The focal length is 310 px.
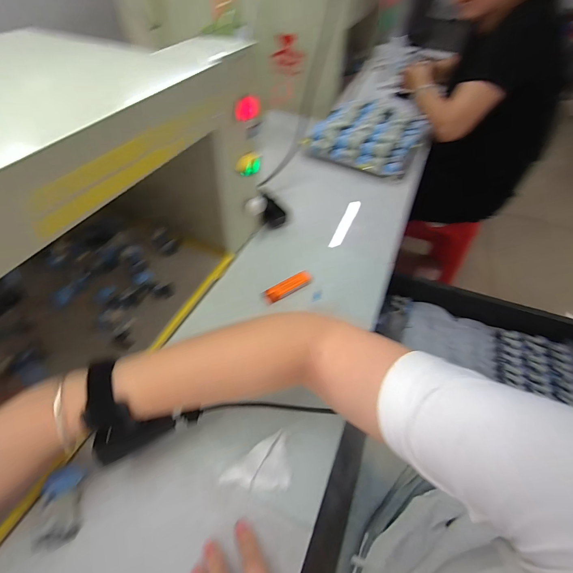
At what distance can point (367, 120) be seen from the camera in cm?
76.5

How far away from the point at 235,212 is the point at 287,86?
1.896 ft

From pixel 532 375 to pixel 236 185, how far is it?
33.97 inches

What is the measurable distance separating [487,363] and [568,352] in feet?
0.675

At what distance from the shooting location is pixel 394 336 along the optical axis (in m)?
0.841

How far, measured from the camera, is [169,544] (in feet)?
0.973

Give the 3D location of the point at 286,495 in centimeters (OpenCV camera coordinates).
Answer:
(0.0, 21.2, 31.4)

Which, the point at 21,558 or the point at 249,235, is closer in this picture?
the point at 21,558

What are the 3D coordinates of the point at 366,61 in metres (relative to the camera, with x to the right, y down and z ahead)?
(0.295, -0.828, 1.136)

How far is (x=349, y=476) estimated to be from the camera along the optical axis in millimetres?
463

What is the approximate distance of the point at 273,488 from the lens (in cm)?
31.6

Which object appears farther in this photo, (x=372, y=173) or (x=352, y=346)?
(x=372, y=173)

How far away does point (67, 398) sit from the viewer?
9.81 inches

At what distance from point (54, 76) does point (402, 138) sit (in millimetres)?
685

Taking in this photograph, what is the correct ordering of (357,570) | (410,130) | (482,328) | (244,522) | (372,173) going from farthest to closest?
(482,328) > (410,130) > (372,173) > (357,570) > (244,522)

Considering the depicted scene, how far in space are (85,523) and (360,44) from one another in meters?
1.368

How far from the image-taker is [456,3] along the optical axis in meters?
0.796

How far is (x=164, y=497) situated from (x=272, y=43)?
0.969 m

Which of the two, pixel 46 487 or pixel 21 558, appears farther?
pixel 46 487

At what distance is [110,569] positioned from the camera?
28.2cm

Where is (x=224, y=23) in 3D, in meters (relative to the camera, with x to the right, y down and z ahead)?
(-0.127, -0.540, 0.634)

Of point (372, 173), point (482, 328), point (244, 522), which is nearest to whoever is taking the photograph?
point (244, 522)

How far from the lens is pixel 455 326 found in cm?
88.4
